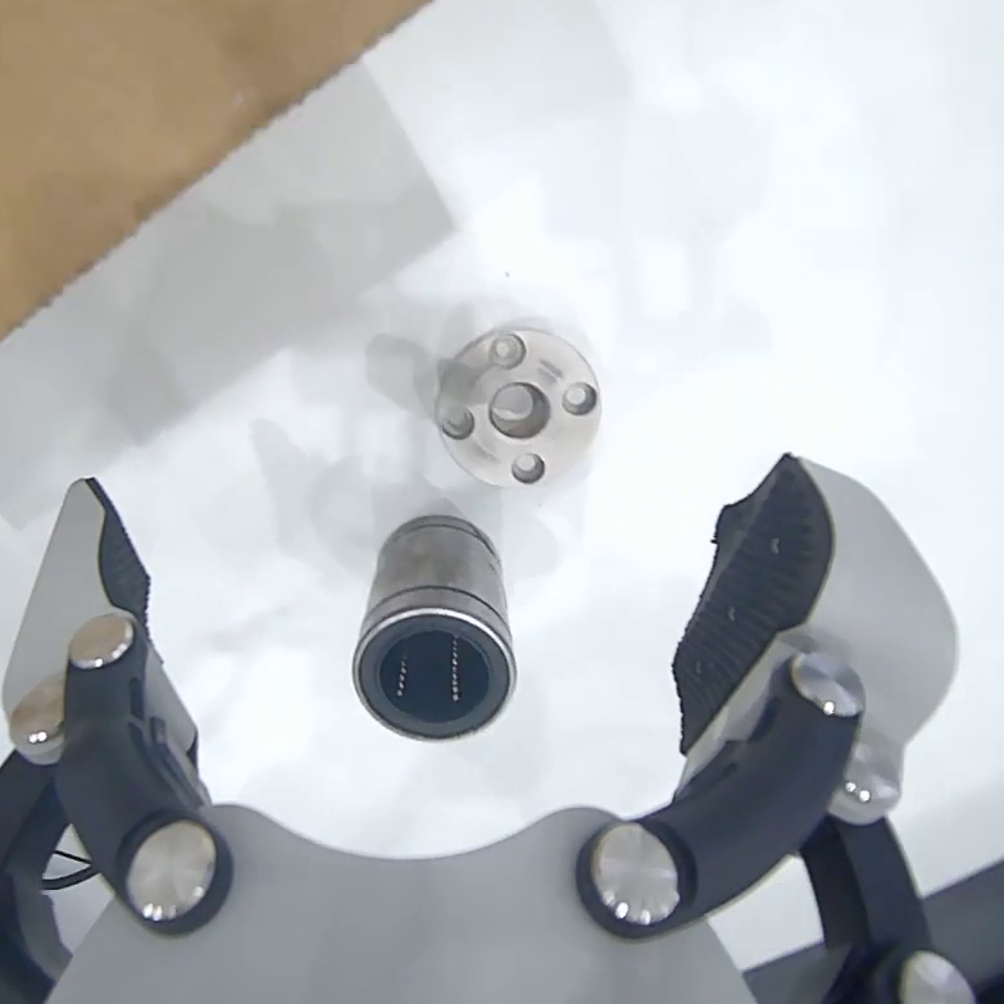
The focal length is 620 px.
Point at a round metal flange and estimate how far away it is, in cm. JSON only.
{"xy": [518, 405], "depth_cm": 22.6}
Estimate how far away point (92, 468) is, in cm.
25.5
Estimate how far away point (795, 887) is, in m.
0.30
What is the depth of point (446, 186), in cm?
21.2
